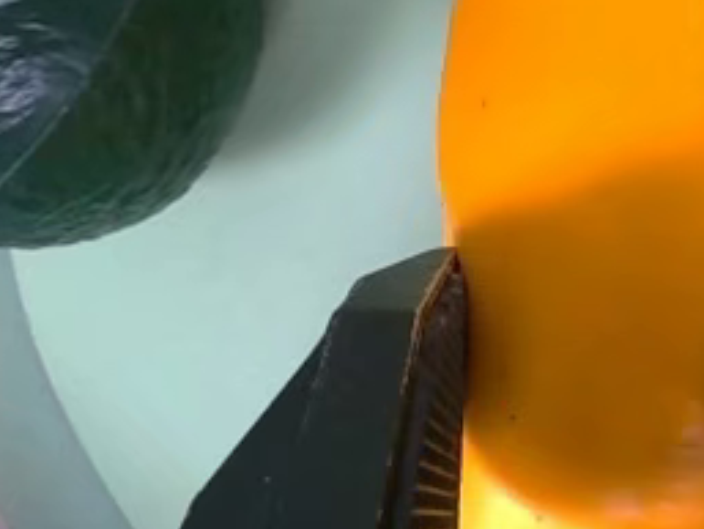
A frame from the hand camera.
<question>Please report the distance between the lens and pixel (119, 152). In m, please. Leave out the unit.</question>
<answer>0.132</answer>
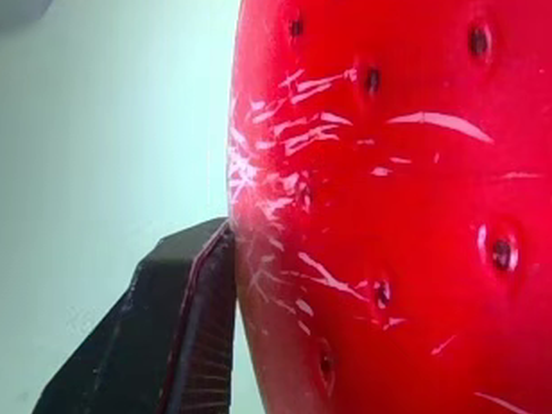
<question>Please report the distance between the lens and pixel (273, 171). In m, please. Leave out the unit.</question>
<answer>0.083</answer>
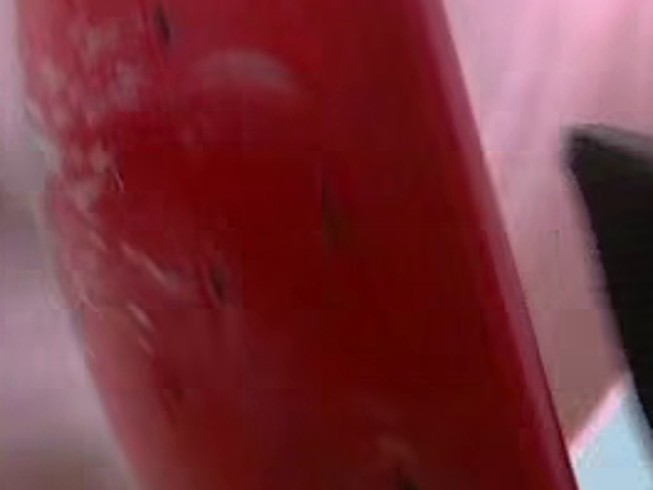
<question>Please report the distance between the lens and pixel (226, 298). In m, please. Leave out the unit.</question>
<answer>0.079</answer>
